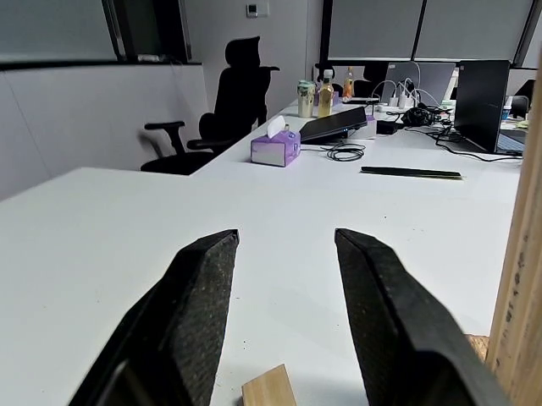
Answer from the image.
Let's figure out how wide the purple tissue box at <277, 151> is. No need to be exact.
7 cm.
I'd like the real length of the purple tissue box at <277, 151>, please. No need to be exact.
13 cm.
